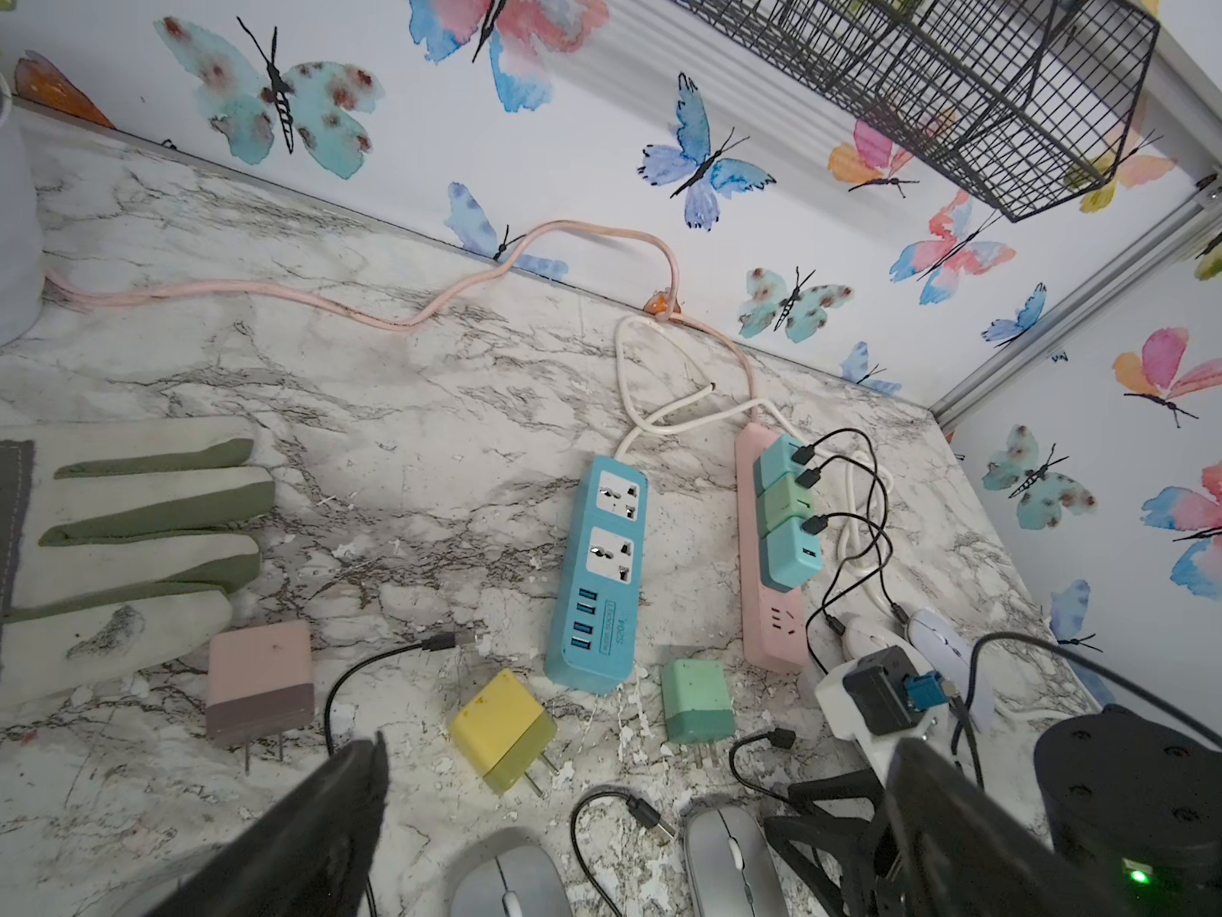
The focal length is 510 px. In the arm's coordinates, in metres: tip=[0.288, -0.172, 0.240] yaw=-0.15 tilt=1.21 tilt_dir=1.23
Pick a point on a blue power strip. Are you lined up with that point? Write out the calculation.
Blue power strip: pixel (597, 571)
Spot straight below the gripper: (414, 860)
Error right in the image ≈ 0.075 m
Error up in the image ≈ 0.150 m
Image right, in the arm's axes = (cos(yaw), sin(yaw)) = (cos(-0.15), sin(-0.15)) = (0.989, -0.149)
Image up, in the arm's axes = (-sin(yaw), cos(yaw)) = (0.149, 0.989)
Move = error right × image right + error up × image up = 0.075 × (0.989, -0.149) + 0.150 × (0.149, 0.989) = (0.097, 0.137) m
New position = tip + move = (0.288, -0.172) + (0.097, 0.137) = (0.385, -0.035) m
Distance to move = √(0.097² + 0.137²) = 0.168 m
Lined up (within 0.02 m)? 0.168 ≥ 0.02, so no
